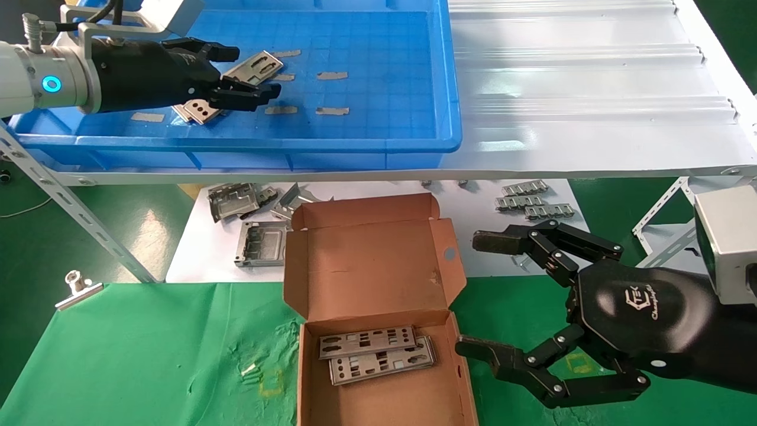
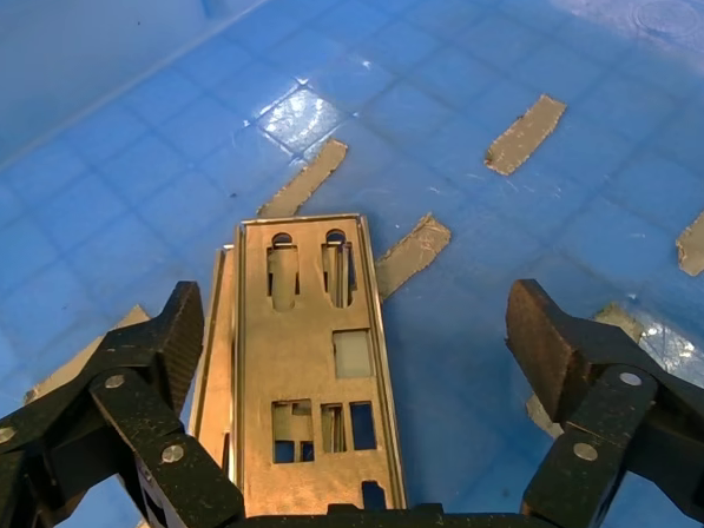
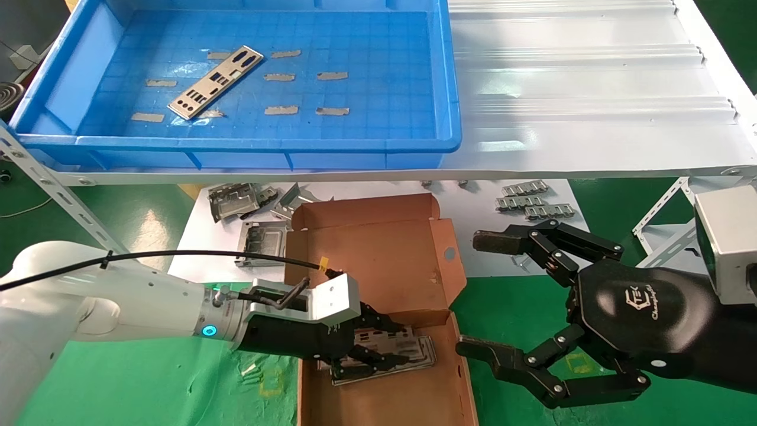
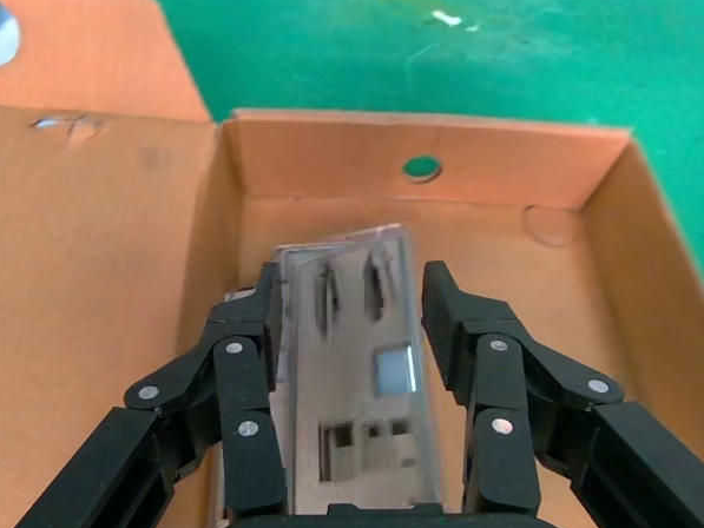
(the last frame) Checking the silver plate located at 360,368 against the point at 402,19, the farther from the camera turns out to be the point at 402,19.
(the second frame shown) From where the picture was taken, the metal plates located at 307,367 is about 6 inches away.
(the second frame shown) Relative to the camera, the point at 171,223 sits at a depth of 8 inches.
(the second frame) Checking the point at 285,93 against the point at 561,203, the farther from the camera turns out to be the point at 285,93.
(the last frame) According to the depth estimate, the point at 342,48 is 12 inches from the camera.
